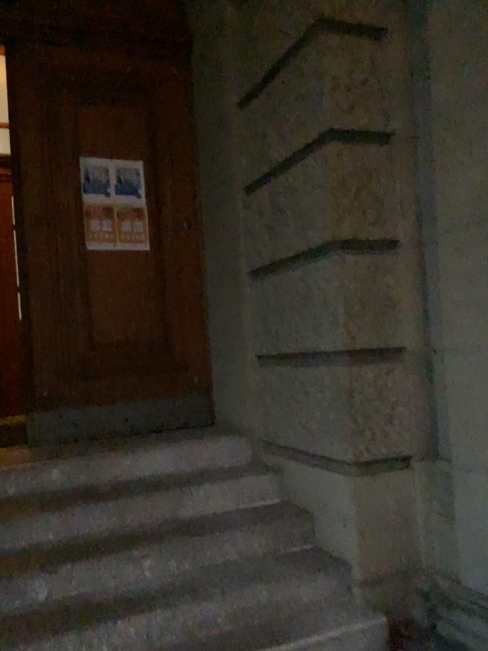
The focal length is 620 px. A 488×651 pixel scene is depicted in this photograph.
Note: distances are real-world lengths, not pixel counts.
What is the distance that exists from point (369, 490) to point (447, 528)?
15.3 inches

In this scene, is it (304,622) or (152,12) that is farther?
(152,12)

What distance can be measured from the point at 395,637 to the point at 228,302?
7.01 feet

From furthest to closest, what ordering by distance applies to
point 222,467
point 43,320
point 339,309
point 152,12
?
point 152,12 > point 43,320 > point 222,467 > point 339,309

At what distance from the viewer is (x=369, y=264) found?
9.60 feet

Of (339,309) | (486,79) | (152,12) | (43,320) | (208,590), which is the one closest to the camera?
(486,79)

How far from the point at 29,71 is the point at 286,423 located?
9.00 feet

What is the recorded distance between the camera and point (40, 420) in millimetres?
3850

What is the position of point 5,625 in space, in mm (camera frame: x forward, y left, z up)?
(2350, 909, -1144)

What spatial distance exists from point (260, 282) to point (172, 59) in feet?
6.22

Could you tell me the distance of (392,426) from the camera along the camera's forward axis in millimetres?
2910

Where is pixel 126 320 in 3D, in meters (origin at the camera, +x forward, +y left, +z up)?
(4.13, 0.79, 0.03)

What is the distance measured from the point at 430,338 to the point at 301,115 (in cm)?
127

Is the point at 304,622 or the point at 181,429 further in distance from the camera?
the point at 181,429

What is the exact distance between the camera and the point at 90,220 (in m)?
4.07

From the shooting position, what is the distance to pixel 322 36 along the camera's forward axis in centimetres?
300

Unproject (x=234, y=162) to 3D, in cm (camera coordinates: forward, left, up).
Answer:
(384, 6, 101)

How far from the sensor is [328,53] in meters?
2.98

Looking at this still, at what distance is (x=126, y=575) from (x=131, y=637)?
0.30 meters

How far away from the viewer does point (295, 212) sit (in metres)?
3.16

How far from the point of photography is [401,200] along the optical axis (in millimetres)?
3002

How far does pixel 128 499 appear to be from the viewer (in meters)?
3.16

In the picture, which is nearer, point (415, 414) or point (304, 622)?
point (304, 622)
